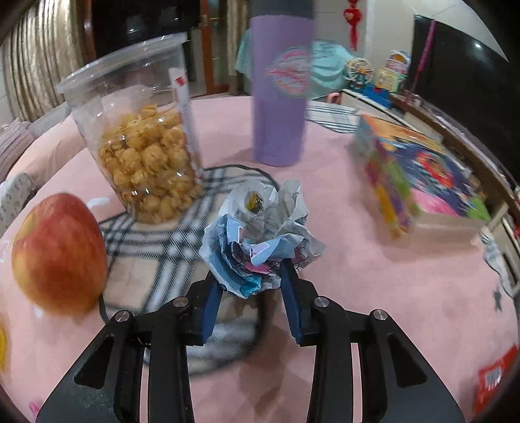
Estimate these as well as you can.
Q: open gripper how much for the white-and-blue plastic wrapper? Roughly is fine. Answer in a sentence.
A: The white-and-blue plastic wrapper has a width of 6 centimetres.
